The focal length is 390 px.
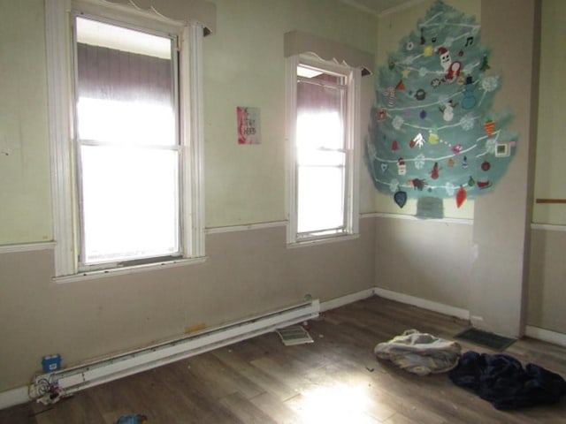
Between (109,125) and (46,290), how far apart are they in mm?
1083

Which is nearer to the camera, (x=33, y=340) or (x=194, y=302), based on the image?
(x=33, y=340)

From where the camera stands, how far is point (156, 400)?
2.30 metres

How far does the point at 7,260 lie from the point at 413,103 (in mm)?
3531

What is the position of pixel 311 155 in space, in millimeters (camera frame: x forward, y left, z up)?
(3738, -273, 534)

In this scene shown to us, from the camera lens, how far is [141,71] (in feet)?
8.81

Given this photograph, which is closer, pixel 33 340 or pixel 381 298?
pixel 33 340

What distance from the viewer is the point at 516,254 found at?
315 centimetres

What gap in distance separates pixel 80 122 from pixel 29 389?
161 centimetres

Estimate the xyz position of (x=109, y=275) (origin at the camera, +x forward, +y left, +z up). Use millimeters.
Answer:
(2537, 1121, -408)

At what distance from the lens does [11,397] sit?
2.23 metres

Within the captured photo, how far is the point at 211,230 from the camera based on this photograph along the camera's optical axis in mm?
2982

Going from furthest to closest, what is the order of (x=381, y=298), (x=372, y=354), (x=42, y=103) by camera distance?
(x=381, y=298), (x=372, y=354), (x=42, y=103)

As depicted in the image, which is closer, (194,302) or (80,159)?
(80,159)

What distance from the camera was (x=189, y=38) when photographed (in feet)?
9.16

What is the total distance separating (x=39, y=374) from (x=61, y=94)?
165 centimetres

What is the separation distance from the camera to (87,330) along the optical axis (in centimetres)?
247

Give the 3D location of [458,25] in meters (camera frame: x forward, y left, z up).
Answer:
(3.49, -1.56, 1.66)

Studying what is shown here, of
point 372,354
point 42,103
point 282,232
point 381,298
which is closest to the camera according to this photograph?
point 42,103

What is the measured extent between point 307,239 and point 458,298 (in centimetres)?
151

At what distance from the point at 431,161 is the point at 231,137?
1952mm

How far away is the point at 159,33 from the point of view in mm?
2736

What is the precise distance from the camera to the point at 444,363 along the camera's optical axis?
2682mm
